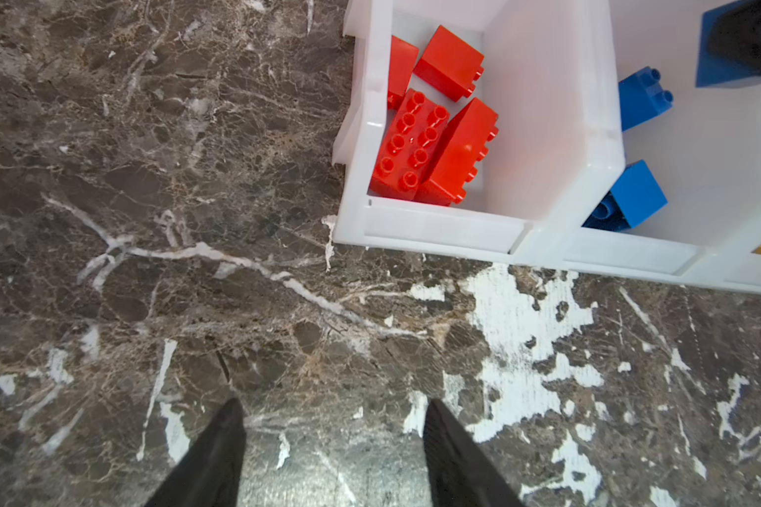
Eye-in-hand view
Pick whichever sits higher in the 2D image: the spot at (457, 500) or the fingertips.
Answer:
The fingertips
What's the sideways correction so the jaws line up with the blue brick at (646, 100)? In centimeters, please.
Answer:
Right 21.8 cm
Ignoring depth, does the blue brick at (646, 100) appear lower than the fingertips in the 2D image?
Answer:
No
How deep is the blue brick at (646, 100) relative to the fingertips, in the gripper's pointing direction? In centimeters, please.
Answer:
Around 17.7 cm
